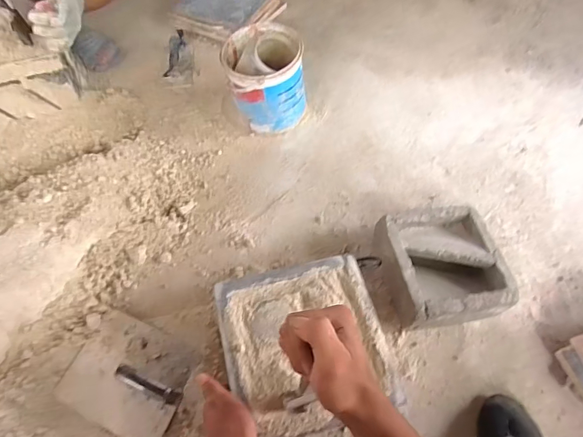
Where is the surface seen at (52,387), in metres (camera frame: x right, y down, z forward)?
(-0.400, 0.282, 0.662)

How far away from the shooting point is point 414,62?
1071mm

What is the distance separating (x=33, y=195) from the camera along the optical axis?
0.74 metres

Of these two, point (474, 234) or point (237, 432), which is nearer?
point (237, 432)

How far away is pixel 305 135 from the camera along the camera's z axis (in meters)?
0.95

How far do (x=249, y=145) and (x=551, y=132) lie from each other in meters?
0.72

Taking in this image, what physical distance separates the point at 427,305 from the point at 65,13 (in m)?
0.87

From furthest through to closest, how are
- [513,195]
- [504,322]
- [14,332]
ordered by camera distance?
1. [513,195]
2. [504,322]
3. [14,332]

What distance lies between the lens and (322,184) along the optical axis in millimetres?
879

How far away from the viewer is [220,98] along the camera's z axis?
102.6 centimetres

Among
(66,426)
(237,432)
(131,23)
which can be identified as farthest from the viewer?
(131,23)

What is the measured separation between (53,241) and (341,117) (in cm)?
67.1

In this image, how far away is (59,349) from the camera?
2.264ft

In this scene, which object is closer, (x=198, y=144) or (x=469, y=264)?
(x=469, y=264)

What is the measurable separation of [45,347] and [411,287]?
648 millimetres

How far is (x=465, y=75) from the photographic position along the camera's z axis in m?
1.05

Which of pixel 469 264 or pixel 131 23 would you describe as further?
pixel 131 23

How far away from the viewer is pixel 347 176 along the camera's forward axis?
88.8 cm

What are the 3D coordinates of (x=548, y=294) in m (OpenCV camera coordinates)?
(0.502, 0.149, 0.774)

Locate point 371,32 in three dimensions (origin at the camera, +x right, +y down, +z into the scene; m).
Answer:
(0.236, -0.548, 1.170)

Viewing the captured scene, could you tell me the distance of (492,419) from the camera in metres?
0.64

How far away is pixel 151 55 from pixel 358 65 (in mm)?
573

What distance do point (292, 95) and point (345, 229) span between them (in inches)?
12.63
